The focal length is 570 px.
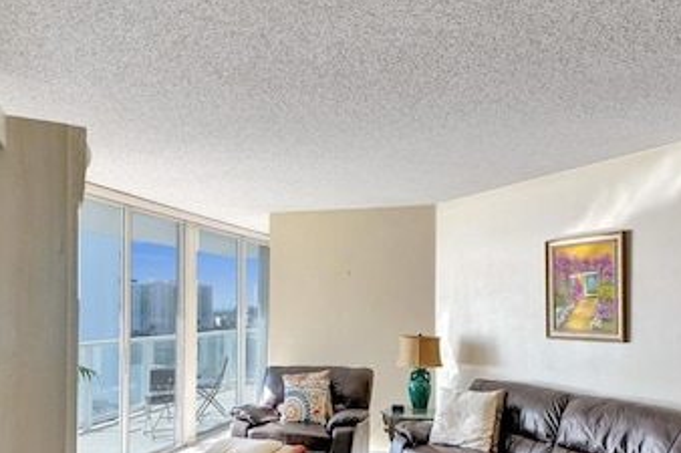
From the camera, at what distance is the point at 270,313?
6.23 metres

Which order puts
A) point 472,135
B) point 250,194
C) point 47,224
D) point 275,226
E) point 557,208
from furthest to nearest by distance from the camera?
point 275,226 > point 250,194 > point 557,208 > point 472,135 > point 47,224

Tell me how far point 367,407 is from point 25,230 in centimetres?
430

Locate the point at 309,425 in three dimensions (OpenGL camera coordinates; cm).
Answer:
(-27, -172, -475)

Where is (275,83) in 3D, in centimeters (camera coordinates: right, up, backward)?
(-30, 63, -269)

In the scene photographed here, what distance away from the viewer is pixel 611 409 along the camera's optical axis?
3.51m

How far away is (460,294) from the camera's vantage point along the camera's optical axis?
528 cm

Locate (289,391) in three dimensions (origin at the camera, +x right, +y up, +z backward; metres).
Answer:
(-0.46, -1.51, -5.04)

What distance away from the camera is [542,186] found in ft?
15.1

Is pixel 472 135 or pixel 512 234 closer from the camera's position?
pixel 472 135

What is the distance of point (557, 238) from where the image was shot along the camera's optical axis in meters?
4.39

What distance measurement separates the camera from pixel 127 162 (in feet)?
13.5

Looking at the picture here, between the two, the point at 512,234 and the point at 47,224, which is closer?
the point at 47,224

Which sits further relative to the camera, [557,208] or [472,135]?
[557,208]

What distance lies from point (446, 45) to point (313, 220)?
4076 mm

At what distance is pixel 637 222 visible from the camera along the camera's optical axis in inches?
151

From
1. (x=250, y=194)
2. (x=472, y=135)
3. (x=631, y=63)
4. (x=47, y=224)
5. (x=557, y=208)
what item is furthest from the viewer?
(x=250, y=194)

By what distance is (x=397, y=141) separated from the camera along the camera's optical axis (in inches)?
142

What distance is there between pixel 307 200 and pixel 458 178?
1632 mm

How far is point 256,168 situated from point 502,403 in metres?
2.55

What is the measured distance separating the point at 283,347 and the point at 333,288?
0.85 m

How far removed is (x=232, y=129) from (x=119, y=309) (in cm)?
245

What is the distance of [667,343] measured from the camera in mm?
3512
